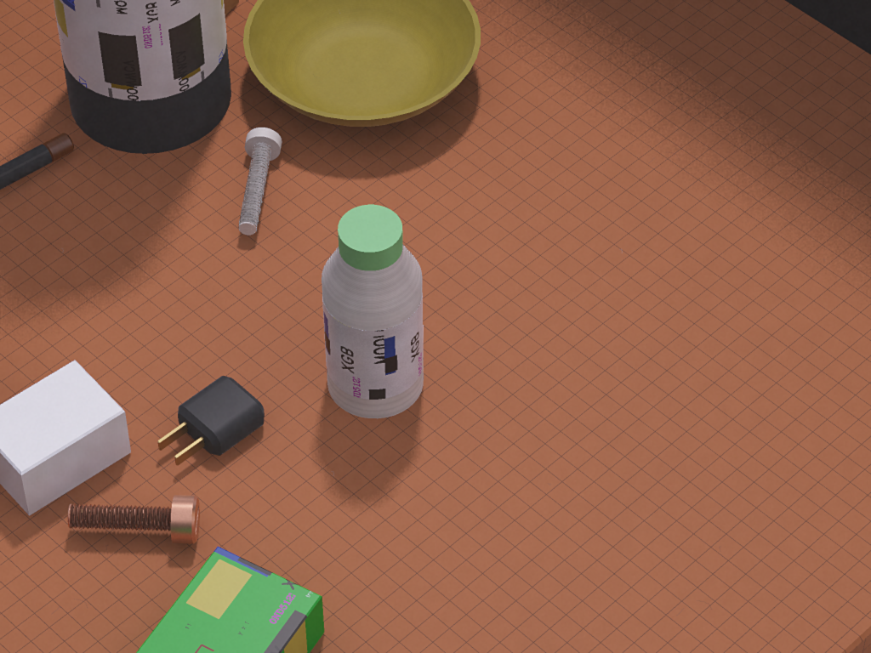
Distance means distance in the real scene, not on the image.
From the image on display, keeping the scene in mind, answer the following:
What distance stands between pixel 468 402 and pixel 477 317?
0.055 meters

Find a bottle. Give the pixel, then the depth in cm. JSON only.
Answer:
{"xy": [372, 316], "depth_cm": 125.1}

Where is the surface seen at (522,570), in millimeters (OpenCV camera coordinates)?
(41, 114, 1250)

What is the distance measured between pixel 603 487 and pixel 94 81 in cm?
34.8

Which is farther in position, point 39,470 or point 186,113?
point 186,113

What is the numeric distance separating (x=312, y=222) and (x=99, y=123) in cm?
12.8

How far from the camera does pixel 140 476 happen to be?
1.287 m

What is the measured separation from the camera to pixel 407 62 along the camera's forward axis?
57.69 inches

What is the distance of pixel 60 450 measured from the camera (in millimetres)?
1256

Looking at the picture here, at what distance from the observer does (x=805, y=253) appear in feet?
4.521

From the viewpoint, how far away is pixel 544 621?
123.2 centimetres

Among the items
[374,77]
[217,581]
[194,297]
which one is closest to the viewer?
[217,581]

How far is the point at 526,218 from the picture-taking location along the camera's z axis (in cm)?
139.5

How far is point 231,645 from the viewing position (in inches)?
46.75

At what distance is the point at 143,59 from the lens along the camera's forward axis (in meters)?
1.374

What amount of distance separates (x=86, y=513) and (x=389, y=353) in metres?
0.161

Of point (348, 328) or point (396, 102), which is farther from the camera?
point (396, 102)

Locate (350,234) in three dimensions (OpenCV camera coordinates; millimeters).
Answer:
(-39, -43, 1237)

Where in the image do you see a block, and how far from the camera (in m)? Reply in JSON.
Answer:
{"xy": [59, 436], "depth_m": 1.260}
